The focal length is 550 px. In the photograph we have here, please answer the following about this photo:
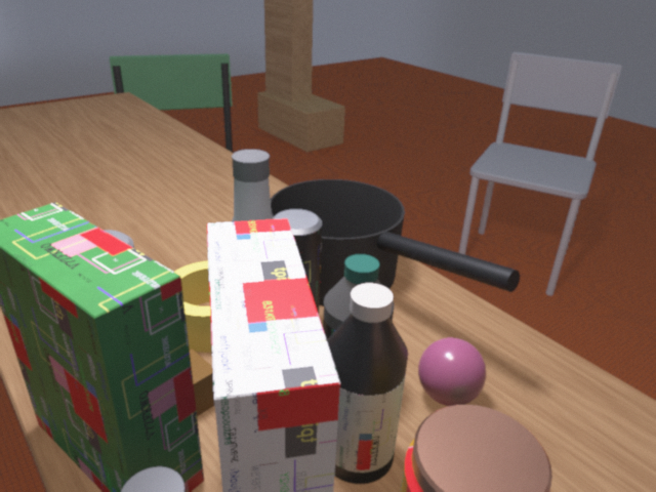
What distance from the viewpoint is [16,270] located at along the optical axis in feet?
1.195

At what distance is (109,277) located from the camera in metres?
0.341

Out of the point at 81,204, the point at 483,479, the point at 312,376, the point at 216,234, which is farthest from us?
the point at 81,204

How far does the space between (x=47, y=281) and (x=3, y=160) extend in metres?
0.830

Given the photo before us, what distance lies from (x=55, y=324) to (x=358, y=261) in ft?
0.796

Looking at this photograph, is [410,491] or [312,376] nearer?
[312,376]

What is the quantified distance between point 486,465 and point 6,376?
464 mm

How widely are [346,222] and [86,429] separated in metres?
0.465

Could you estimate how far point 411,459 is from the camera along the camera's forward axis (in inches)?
13.45

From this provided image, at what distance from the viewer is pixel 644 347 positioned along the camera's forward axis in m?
1.974

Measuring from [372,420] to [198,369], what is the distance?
0.176m

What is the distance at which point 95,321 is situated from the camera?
0.308m

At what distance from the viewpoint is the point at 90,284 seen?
1.096 ft

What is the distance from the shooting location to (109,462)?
1.285 feet

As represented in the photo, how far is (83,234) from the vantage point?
0.387 m

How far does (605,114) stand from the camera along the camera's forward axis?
87.05 inches

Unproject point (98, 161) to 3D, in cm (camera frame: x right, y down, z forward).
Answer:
(-43.1, -15.9, 103.3)

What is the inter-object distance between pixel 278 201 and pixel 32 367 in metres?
0.365

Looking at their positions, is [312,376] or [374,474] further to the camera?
[374,474]

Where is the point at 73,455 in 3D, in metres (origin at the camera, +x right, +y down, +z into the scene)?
(-0.209, 0.172, 0.450)

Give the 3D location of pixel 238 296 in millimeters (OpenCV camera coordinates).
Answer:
(-50, 28, 306)

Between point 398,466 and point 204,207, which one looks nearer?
point 398,466

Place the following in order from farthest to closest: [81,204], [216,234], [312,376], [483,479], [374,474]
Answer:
[81,204]
[374,474]
[216,234]
[483,479]
[312,376]
